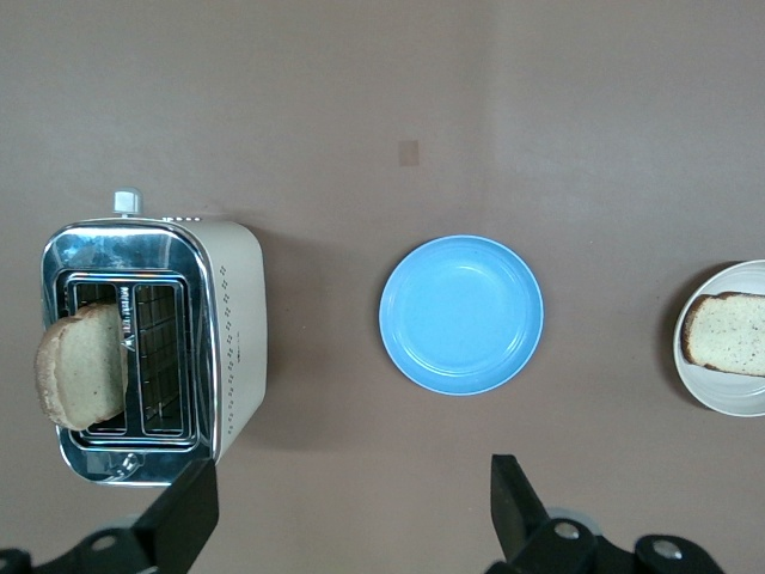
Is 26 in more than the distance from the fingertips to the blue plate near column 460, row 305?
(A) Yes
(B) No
A
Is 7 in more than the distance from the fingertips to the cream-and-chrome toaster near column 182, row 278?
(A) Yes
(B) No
B
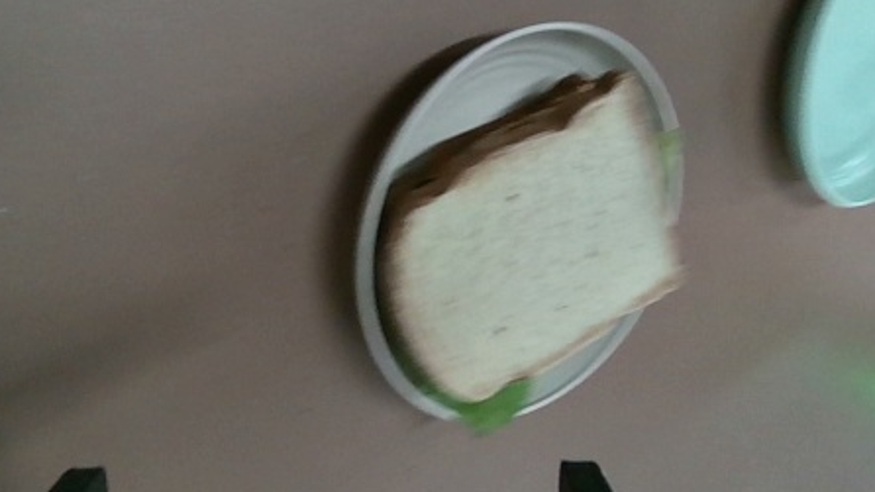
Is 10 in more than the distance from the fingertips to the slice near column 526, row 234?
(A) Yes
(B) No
A
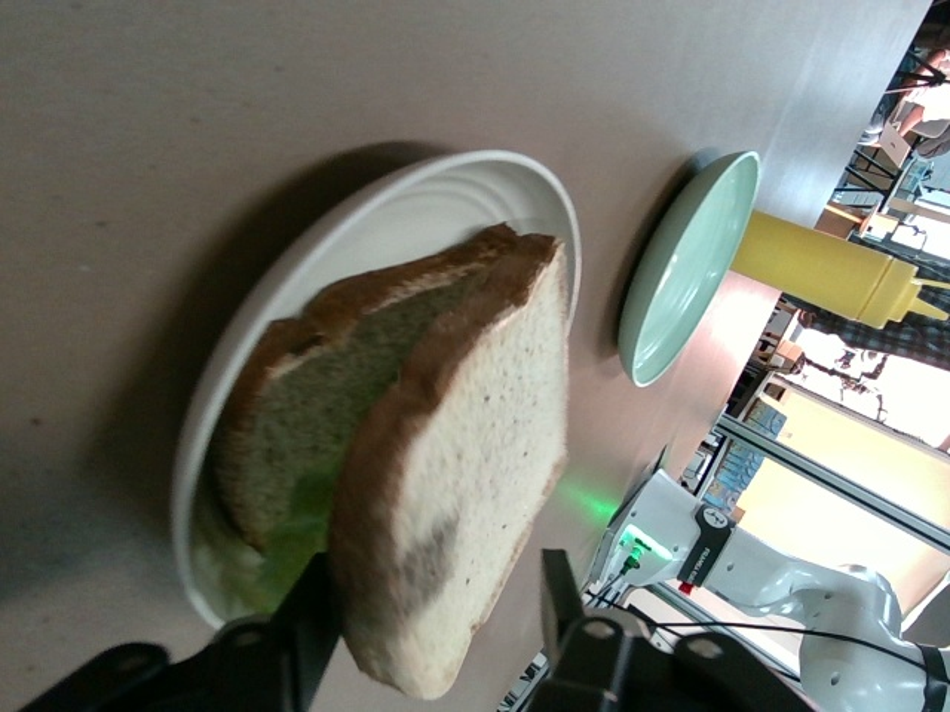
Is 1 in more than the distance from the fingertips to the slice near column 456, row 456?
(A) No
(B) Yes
A
